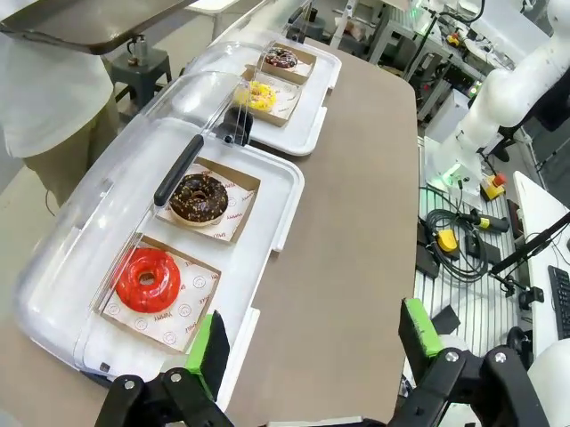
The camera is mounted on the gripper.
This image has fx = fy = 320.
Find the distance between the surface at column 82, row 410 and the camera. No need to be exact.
Close to 309 mm.

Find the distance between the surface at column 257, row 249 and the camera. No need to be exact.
Close to 499 mm.

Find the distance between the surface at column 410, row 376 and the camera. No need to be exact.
Close to 591 mm.

